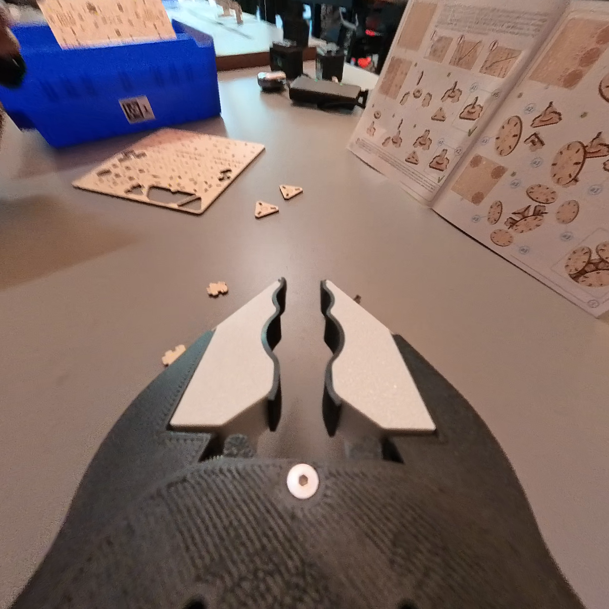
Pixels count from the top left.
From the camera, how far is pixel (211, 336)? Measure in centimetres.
Roughly 9.2 centimetres.
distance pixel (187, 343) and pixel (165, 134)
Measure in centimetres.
Roughly 39.0 centimetres.
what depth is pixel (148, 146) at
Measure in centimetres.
Roughly 37.9 centimetres.
